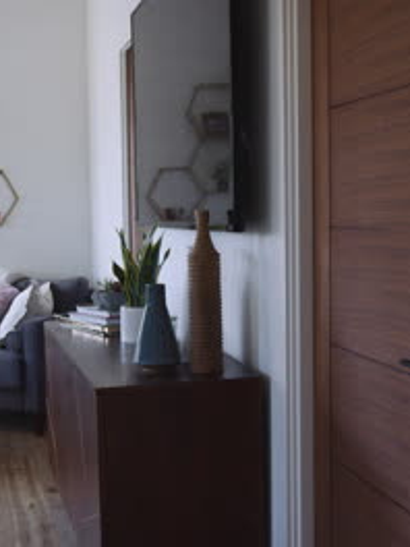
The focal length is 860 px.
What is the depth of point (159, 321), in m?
2.457
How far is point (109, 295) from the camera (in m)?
3.279
